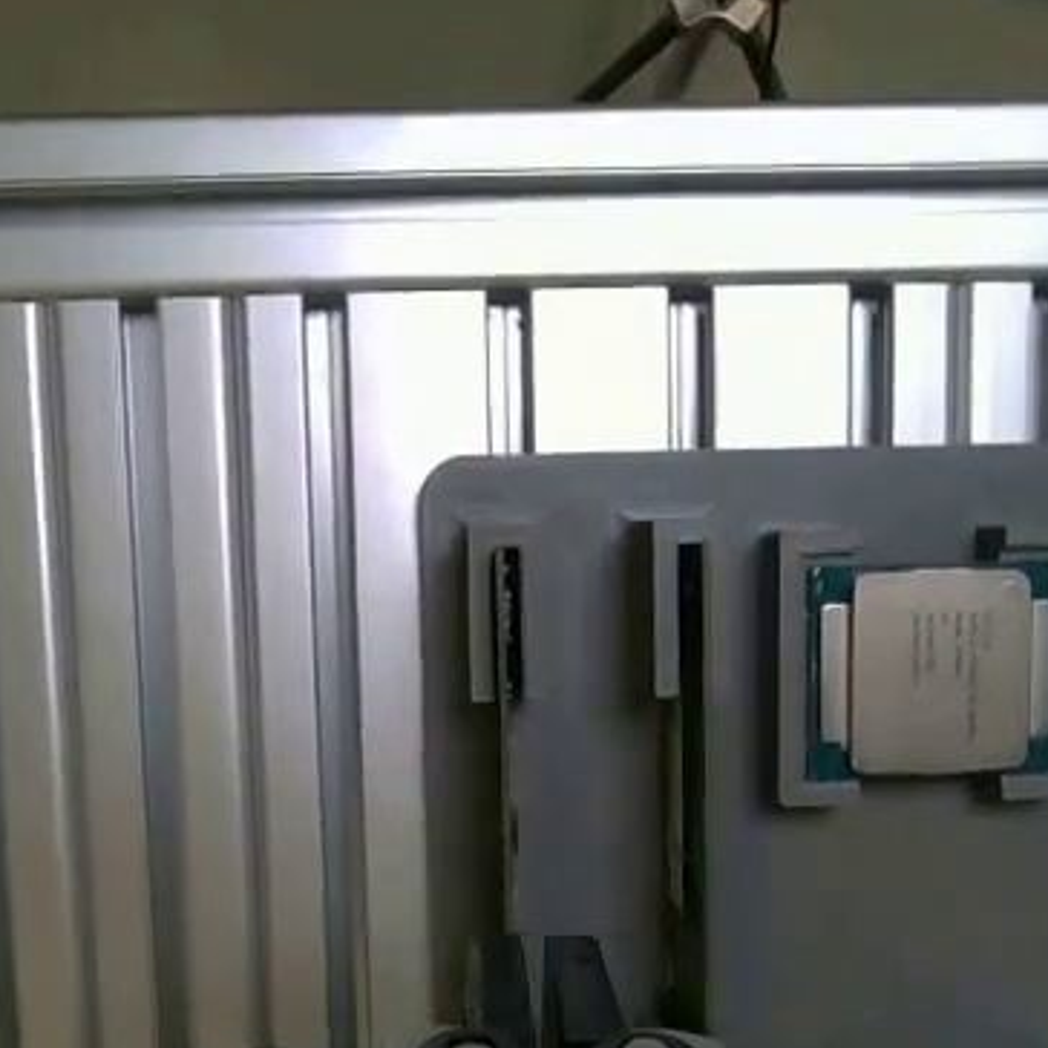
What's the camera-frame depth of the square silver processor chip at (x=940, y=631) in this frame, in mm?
I'd say 232 mm.
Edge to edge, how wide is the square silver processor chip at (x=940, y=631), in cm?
Approximately 3.8 cm.
